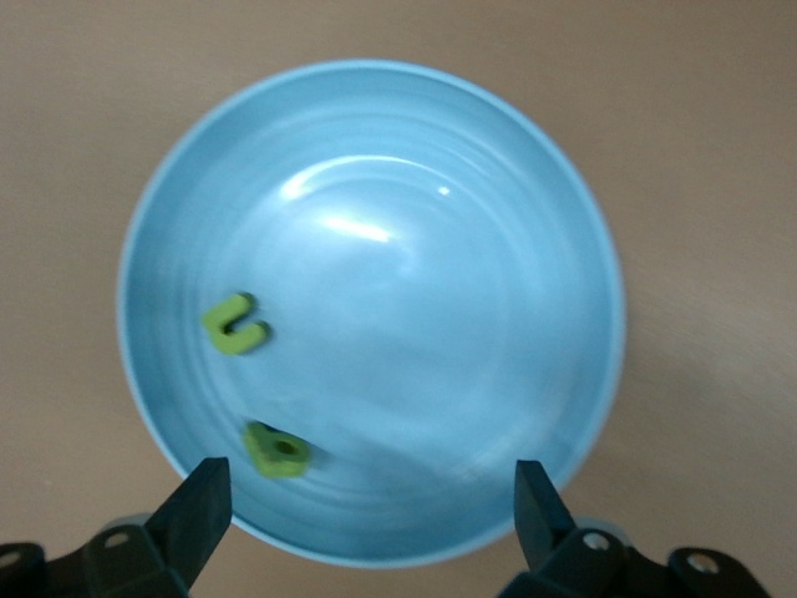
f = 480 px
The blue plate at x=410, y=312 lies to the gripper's right.
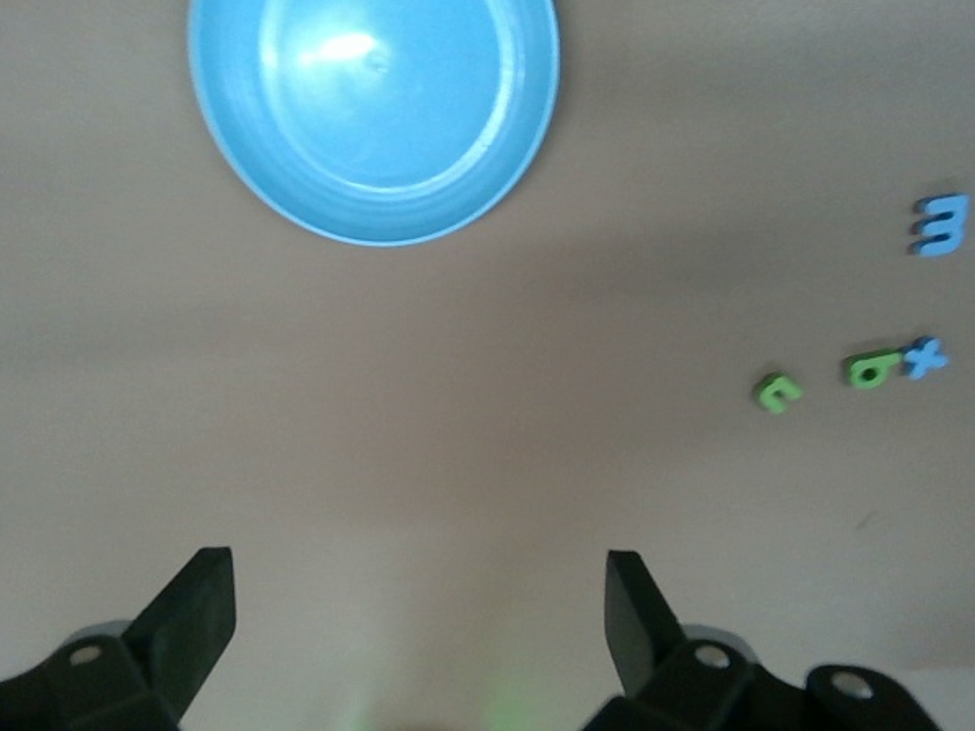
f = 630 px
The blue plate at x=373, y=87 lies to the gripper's left.
